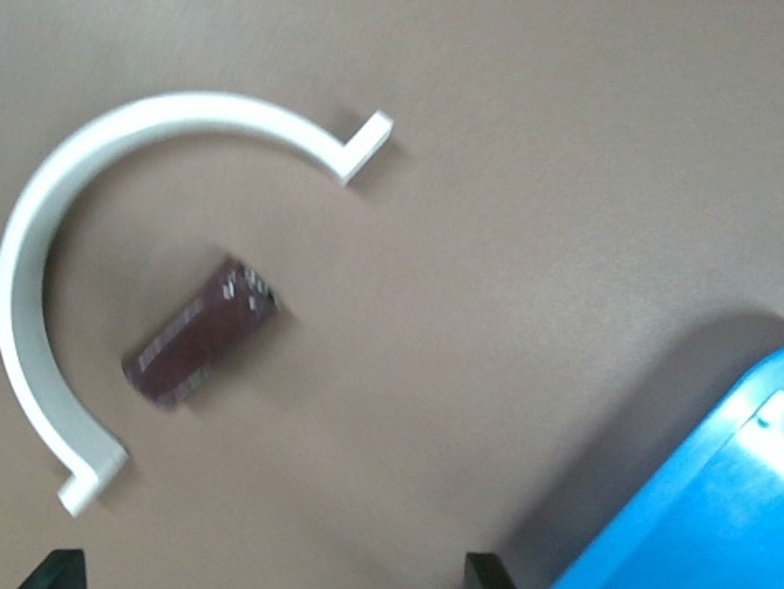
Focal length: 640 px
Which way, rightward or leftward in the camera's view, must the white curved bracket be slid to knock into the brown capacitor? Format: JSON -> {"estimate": "rightward"}
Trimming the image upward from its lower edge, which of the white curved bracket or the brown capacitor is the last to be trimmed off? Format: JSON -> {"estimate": "the brown capacitor"}
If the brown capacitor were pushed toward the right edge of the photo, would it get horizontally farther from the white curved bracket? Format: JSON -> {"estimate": "yes"}
